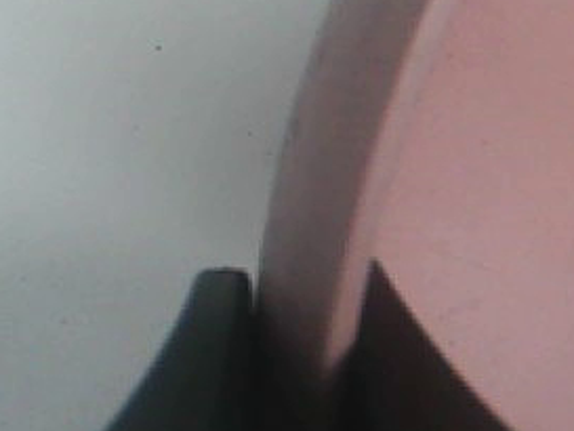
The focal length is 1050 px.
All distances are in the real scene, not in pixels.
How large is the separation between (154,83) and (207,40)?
16mm

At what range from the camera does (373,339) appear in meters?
0.099

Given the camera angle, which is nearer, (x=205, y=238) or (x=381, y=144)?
(x=381, y=144)

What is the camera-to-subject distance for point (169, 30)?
0.238 metres

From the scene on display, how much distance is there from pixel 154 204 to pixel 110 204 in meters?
0.012

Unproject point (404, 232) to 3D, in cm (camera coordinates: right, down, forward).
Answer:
(1.4, 0.2, 12.4)

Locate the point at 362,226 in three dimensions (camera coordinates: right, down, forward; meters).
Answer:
(0.007, 0.001, 0.092)

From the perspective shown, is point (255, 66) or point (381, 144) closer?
point (381, 144)

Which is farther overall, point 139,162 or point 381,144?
point 139,162

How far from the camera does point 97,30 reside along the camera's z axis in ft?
0.748

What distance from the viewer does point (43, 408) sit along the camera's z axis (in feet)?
0.832

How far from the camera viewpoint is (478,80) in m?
0.124

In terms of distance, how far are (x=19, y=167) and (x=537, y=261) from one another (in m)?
0.128

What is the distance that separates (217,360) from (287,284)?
0.035 feet

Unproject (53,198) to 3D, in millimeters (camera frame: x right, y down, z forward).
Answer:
(-52, -4, 236)

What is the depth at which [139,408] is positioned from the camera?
8.8cm

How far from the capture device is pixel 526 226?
5.36 inches

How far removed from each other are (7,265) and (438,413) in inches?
6.41

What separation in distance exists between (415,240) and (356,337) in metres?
0.031

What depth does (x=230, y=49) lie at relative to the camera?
250mm

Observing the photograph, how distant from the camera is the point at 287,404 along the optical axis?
105 millimetres
